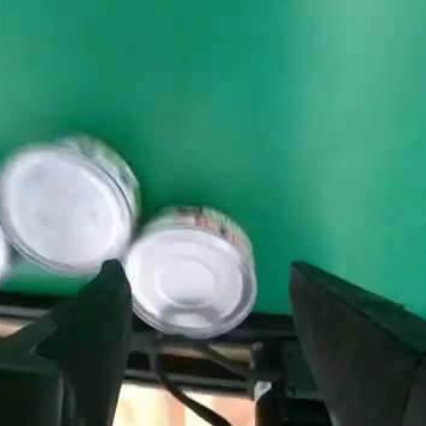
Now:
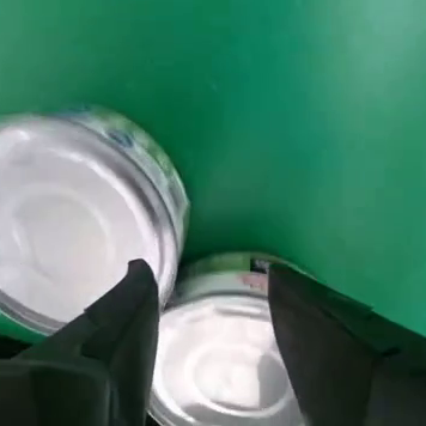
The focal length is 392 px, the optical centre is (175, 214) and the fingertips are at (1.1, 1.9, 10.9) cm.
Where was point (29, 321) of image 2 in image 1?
[57, 269]
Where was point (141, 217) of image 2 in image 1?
[109, 198]
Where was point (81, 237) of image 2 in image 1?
[78, 214]
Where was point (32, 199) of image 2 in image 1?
[48, 196]
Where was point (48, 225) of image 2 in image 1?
[59, 210]
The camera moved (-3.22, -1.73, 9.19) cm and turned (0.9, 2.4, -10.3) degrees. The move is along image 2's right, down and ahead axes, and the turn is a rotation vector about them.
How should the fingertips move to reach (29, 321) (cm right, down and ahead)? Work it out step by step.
Match in image 1: (57, 269)
Lens distortion: small
Corrected for the turn = (57, 269) rotated by (-0.9, -2.4, 10.3) degrees = (30, 252)
Parallax in y = 252 - 321 = -69 px
Pixels from centre = 252 - 214 = 38 px
Depth = (focal length · move down - pixels from centre · move ahead) / parallax = (392 · (-1.73) - 38 · 9.19) / (-69) = (-678.16 - 349.22) / (-69) = -1027.38 / (-69) = 14.9 cm
Right of the camera = (x - centre x) · depth / focal length = (29 - 175) · 14.9 / 392 = -5.5 cm
Down from the camera = (y - centre y) · depth / focal length = (321 - 214) · 14.9 / 392 = 4.1 cm
From the fingertips = (right, down, depth) - fingertips = (-5.5, 4.1, 14.9) - (1.1, 1.9, 10.9) = (-6.6, 2.2, 4.0) cm
Between the fingers? no
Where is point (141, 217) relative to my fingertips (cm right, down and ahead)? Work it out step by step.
Match in image 1: (109, 198)
Lens distortion: small
Corrected for the turn = (109, 198) rotated by (-0.9, -2.4, 10.3) degrees = (96, 191)
Parallax in x = 96 - 141 = -45 px
Pixels from centre = 96 - 175 = -79 px
Depth = (focal length · move right - pixels from centre · move ahead) / parallax = (392 · (-3.22) - (-79) · 9.19) / (-45) = (-1262.24 - (-726.01)) / (-45) = -536.23 / (-45) = 11.9 cm
Right of the camera = (x - centre x) · depth / focal length = (141 - 175) · 11.9 / 392 = -1.0 cm
Down from the camera = (y - centre y) · depth / focal length = (217 - 214) · 11.9 / 392 = 0.1 cm
From the fingertips = (right, down, depth) - fingertips = (-1.0, 0.1, 11.9) - (1.1, 1.9, 10.9) = (-2.1, -1.8, 1.0) cm
Between the fingers? no
